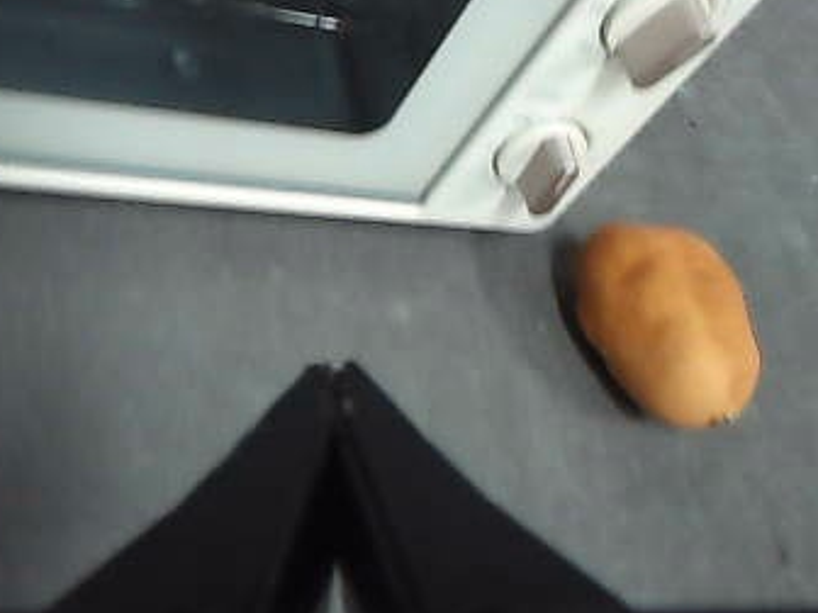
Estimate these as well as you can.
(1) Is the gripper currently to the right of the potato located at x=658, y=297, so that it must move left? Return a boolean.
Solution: False
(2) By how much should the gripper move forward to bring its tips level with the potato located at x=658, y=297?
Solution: 11.7 inches.
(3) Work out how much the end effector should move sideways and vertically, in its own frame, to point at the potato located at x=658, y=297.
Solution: 5.2 inches to the right, 5.2 inches down.
